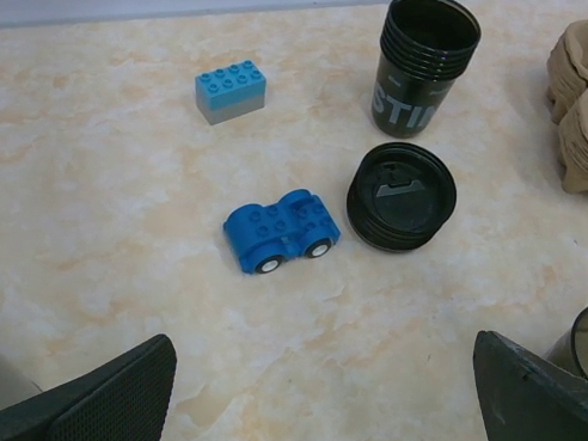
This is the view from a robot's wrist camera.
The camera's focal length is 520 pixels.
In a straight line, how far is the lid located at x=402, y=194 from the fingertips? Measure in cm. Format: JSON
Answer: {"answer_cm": 34.2}
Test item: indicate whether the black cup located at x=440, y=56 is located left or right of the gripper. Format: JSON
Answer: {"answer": "right"}
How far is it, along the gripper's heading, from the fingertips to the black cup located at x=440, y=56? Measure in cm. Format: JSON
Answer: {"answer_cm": 36.3}
